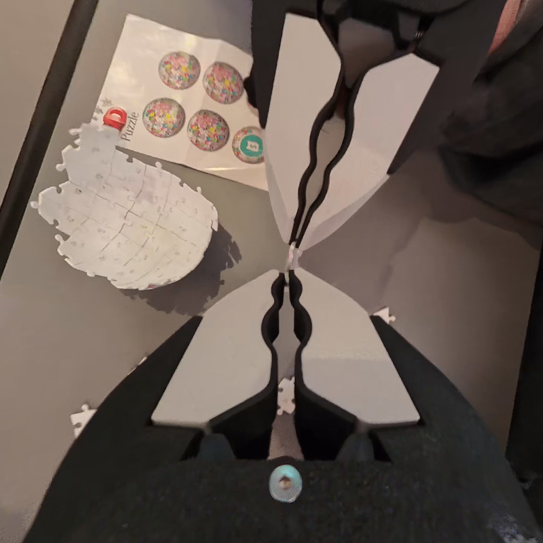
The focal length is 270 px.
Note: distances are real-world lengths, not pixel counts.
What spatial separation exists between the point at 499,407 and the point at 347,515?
379 mm

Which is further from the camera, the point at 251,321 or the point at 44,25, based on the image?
the point at 44,25

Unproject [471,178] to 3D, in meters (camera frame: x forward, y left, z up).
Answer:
(0.307, -0.229, 0.104)

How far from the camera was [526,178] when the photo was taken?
24.7 cm

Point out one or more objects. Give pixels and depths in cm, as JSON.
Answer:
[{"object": "grey table", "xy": [51, 337], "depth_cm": 28.8}, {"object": "half-built puzzle ball", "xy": [129, 227], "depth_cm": 29.6}]

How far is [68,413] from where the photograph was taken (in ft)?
0.91

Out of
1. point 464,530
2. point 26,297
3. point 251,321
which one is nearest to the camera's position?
point 464,530

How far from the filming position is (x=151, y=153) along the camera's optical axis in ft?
1.05

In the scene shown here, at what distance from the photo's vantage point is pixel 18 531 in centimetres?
25.9

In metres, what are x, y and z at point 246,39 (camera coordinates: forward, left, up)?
(0.344, 0.026, 0.266)

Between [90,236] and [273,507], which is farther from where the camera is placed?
[90,236]

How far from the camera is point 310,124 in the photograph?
12.6 centimetres

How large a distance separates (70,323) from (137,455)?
0.29 meters

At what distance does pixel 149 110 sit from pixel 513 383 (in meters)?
0.52

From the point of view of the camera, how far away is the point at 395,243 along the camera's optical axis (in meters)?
0.32

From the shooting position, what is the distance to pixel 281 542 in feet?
0.13

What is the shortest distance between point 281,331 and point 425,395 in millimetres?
239

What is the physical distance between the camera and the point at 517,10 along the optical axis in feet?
0.51
